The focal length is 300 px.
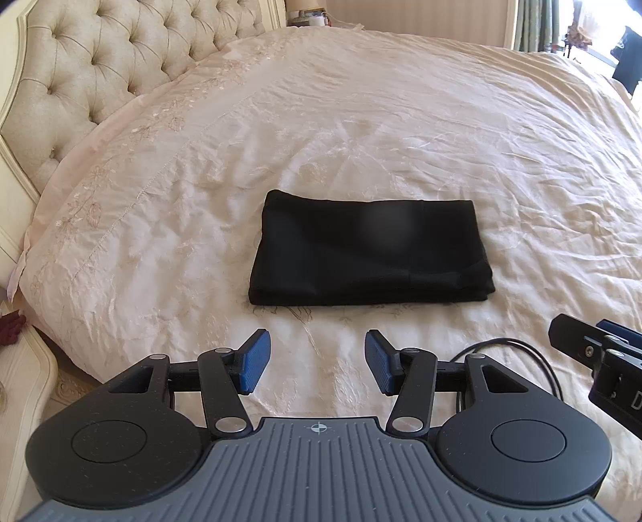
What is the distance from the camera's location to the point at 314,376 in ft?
0.929

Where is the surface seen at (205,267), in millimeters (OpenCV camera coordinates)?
(-158, 0, 397)

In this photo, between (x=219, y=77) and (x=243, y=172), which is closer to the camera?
(x=243, y=172)

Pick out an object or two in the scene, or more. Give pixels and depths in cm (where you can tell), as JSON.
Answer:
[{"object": "cream bedspread", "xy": [401, 121], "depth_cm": 57.5}, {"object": "black pants", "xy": [369, 251], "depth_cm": 36.9}, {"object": "tufted cream headboard", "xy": [80, 80]}, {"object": "nightstand", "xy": [24, 382]}]

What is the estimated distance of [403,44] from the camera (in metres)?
0.977

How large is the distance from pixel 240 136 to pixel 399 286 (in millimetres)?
465

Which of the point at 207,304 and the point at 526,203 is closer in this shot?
the point at 207,304

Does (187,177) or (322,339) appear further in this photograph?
(187,177)

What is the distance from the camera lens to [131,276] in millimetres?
385

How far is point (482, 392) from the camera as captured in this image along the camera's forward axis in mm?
68

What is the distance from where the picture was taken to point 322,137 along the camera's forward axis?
55.3cm

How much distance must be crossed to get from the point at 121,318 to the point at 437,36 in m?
2.407

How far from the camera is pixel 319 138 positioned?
54.8cm

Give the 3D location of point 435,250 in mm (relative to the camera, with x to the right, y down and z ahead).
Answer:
(146, -20, 352)

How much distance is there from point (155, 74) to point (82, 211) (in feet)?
1.982

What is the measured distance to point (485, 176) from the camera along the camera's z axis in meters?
0.447

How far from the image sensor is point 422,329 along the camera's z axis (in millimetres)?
316

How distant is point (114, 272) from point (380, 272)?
395mm
